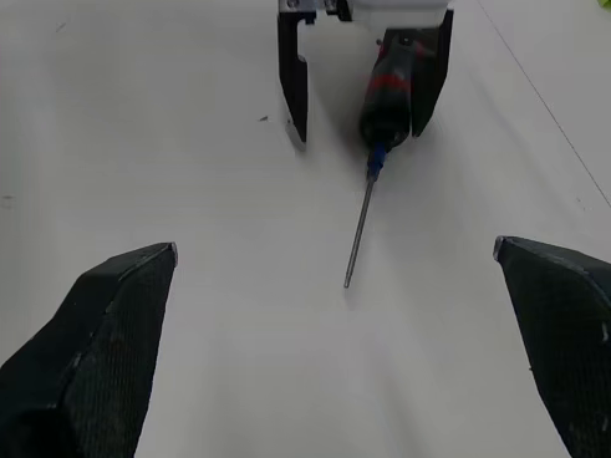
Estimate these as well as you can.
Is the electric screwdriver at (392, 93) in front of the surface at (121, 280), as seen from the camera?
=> no
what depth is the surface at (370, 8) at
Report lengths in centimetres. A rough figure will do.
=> 20 cm
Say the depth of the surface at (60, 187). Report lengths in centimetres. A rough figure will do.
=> 26 cm
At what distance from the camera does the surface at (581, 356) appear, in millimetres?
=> 75 mm
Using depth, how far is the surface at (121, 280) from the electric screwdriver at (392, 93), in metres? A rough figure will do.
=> 0.24 m
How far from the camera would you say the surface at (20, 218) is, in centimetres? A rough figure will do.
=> 25 cm
